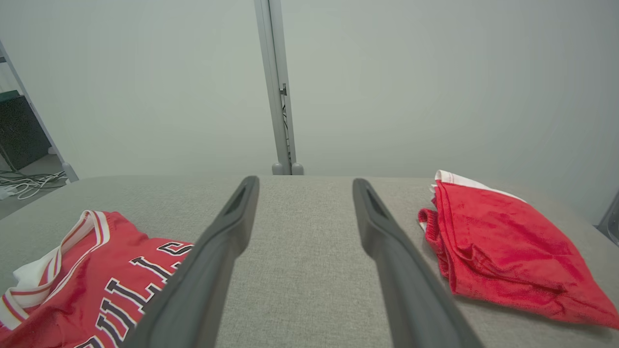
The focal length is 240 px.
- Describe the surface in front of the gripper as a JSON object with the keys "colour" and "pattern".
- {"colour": "grey", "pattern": "finely speckled"}
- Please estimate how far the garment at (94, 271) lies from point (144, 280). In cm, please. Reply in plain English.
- 6.3 centimeters
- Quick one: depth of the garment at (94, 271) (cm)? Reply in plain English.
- Somewhere near 24.8 centimeters.
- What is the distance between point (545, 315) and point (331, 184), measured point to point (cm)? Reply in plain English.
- Straight line: 32.9 centimeters.
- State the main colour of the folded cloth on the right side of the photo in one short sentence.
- The folded cloth on the right is mainly red.
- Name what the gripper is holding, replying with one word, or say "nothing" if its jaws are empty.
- Nothing
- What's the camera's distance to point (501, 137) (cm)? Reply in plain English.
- Maybe 65.2 centimeters.
